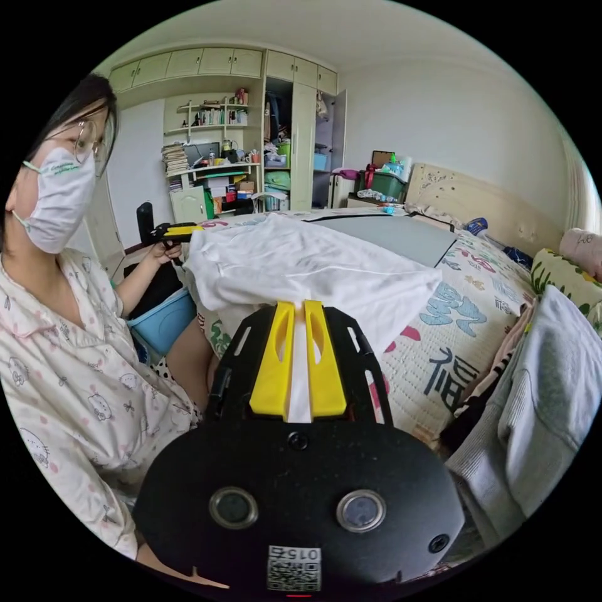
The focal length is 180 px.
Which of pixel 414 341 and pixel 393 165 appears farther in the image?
pixel 393 165

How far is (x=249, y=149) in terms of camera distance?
7.586 feet

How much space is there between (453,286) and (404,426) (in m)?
0.443

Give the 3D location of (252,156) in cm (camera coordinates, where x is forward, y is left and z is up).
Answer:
(223.3, 79.5, 241.6)

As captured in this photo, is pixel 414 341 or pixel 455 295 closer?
pixel 414 341

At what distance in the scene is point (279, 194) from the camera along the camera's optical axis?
7.561ft

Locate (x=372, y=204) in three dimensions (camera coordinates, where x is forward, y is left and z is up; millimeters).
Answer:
(2049, -945, 1352)

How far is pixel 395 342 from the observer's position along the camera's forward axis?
25.9cm

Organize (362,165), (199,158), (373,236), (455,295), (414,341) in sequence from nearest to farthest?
1. (414,341)
2. (455,295)
3. (373,236)
4. (199,158)
5. (362,165)

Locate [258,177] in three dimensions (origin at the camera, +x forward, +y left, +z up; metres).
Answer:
(2.456, 0.707, 2.119)

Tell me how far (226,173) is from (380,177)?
2.343 m

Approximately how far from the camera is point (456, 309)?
1.065 feet

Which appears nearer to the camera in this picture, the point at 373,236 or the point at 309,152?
the point at 373,236

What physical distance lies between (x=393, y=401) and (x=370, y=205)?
2533 mm

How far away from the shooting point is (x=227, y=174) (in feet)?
7.295

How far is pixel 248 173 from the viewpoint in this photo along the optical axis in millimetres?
2411

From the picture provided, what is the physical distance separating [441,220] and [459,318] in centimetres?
204.2

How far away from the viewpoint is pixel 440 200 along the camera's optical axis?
1.732 metres

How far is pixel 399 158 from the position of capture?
193.8 centimetres

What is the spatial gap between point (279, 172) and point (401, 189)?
2061 mm

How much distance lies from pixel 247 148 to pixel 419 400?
12.486 feet

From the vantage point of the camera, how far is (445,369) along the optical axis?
0.213m

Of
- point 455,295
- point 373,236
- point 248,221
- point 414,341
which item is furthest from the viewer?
point 248,221
